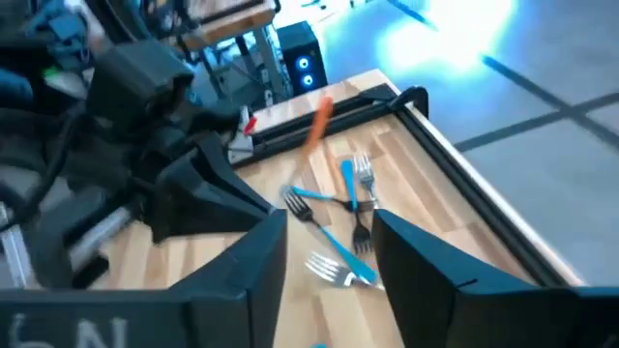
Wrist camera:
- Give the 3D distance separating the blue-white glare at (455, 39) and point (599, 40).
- Roughly 85.6 centimetres in a straight line.
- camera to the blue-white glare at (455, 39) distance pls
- About 244.0 centimetres.
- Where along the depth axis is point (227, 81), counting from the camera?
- 261.9 centimetres.
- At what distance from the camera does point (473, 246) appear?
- Looks like 38.2 centimetres.
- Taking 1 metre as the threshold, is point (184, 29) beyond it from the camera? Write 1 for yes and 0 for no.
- 1
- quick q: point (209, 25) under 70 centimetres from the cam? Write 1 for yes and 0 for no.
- 0
